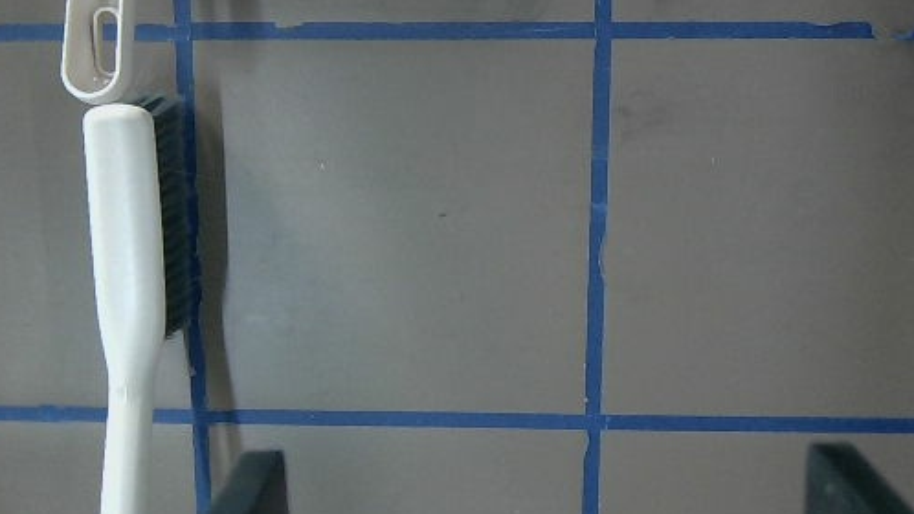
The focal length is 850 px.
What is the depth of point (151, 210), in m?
0.458
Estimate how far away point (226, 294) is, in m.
0.519
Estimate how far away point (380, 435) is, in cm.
52.9
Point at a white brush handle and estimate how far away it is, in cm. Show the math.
Position in the image: (118, 131)
Edge pixels: (101, 340), (162, 338)
Apparent size = √((162 − 101)² + (340 − 338)²) = 61 px
Physical size ≈ 3.2 cm
Distance from the camera = focal length × physical size ÷ apparent size = 850 × 3.2 ÷ 61 = 44.6 cm
